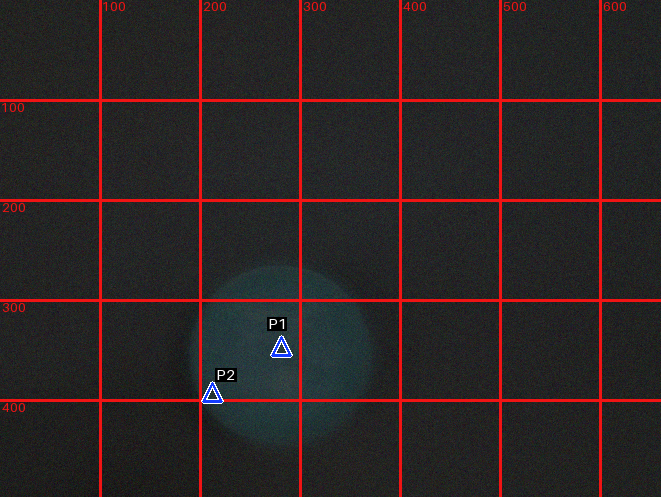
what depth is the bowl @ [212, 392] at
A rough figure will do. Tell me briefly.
The bowl @ [212, 392] is at a depth of 52 cm.
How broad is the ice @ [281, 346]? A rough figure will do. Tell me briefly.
Measured across, the ice @ [281, 346] comes to 10 cm.
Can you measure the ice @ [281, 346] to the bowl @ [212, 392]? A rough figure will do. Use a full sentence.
In the real scene, the ice @ [281, 346] and the bowl @ [212, 392] are separated by 7 cm, point to point.
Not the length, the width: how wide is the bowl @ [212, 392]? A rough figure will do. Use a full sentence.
The real-world width of the bowl @ [212, 392] is close to 14 cm.
